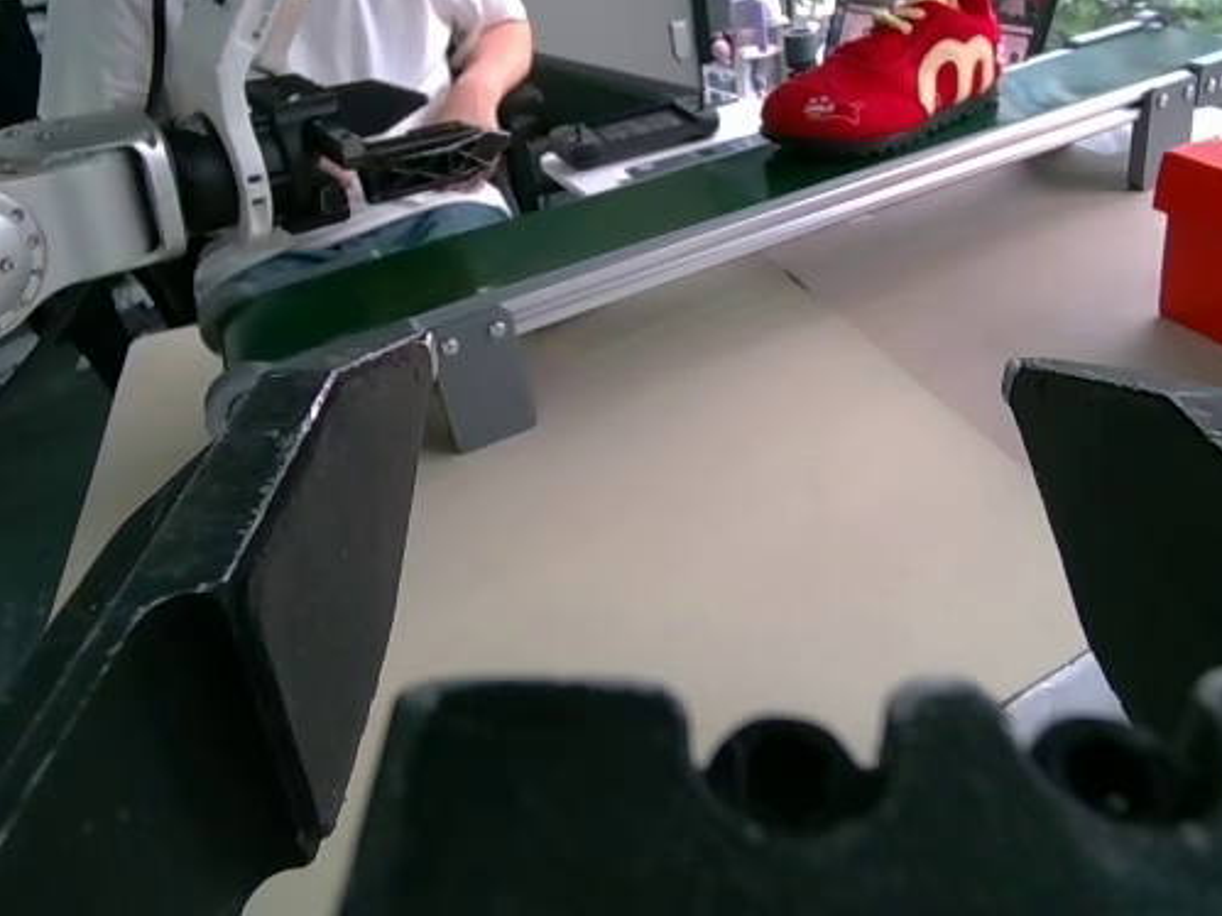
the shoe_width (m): 0.07
